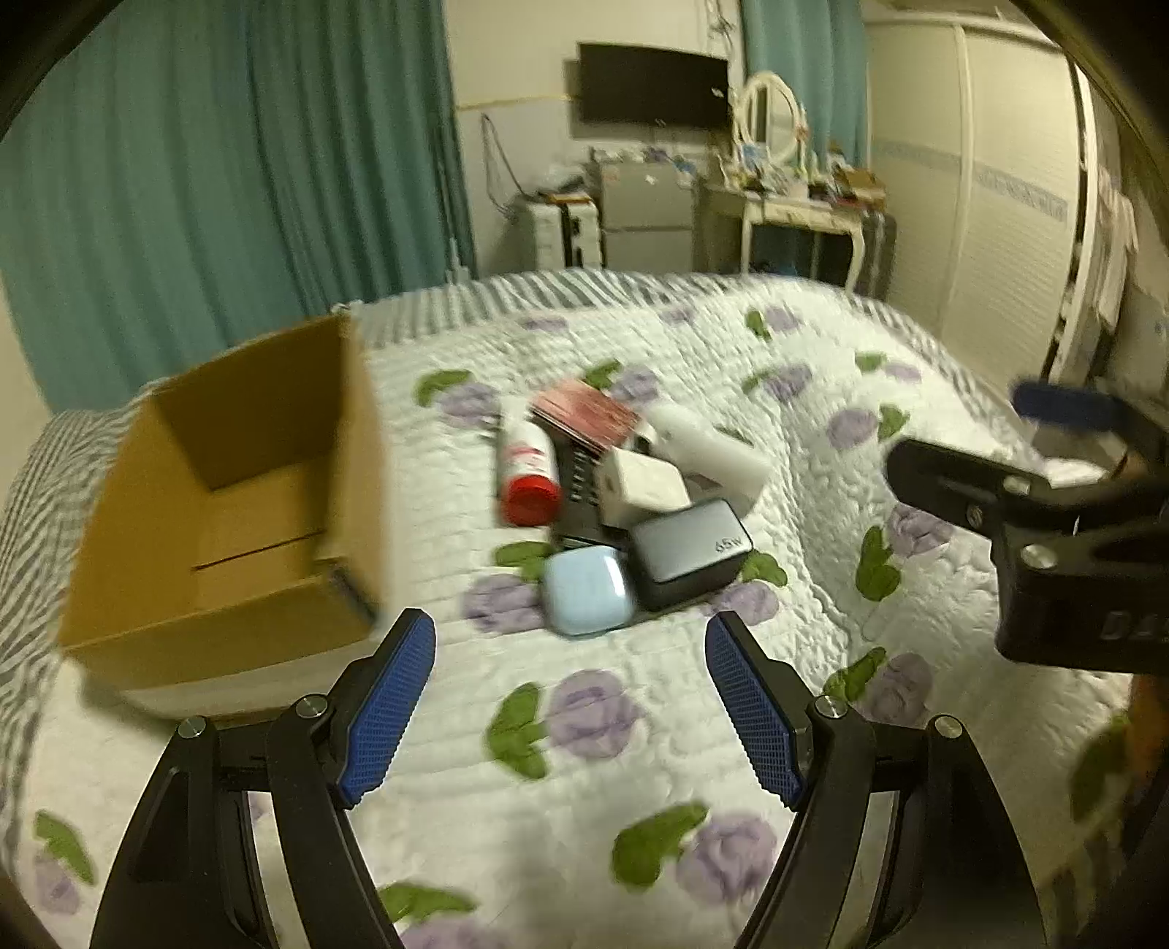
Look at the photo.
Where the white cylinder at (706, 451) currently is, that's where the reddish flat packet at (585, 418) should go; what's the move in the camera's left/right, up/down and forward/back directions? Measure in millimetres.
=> right by 80 mm, then down by 27 mm, then back by 35 mm
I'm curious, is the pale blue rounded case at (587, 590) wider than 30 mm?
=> yes
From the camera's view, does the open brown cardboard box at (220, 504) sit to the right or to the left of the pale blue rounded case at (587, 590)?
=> left
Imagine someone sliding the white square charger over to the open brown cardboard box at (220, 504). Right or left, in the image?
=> left
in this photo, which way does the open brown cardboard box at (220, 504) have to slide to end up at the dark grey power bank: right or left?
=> right
